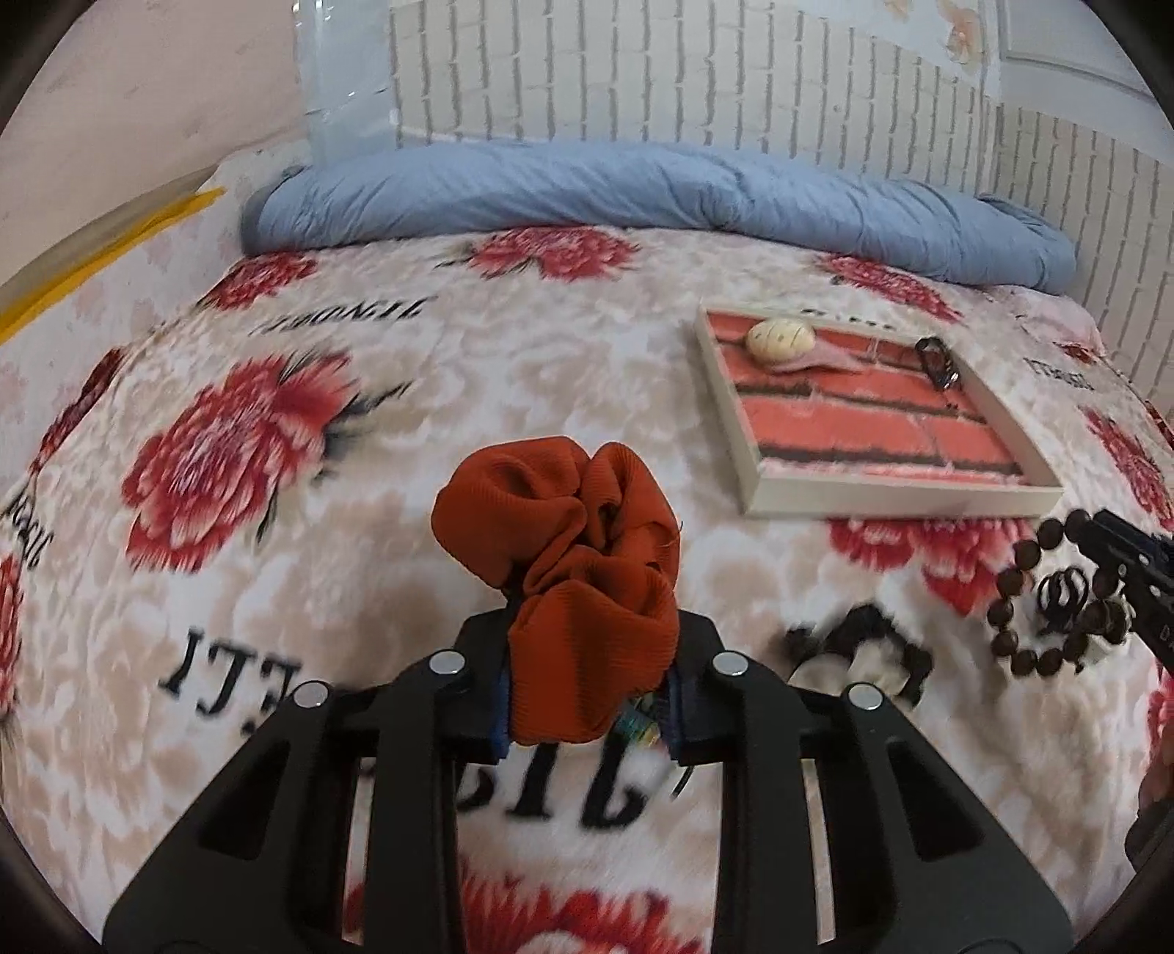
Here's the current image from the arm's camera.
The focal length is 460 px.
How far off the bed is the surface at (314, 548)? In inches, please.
Roughly 0.0 inches

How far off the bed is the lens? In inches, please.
Roughly 7.8 inches

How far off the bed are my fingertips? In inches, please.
Roughly 3.2 inches

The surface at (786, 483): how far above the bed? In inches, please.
Roughly 1.1 inches

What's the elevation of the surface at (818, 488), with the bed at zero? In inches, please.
Roughly 1.0 inches

